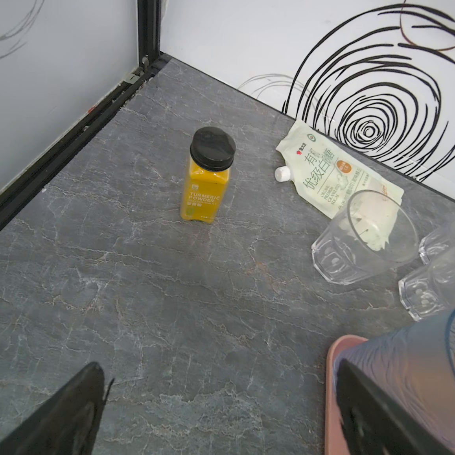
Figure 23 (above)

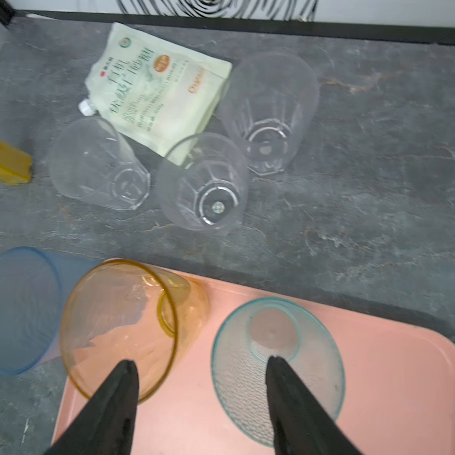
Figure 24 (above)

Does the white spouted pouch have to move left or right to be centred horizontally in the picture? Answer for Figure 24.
right
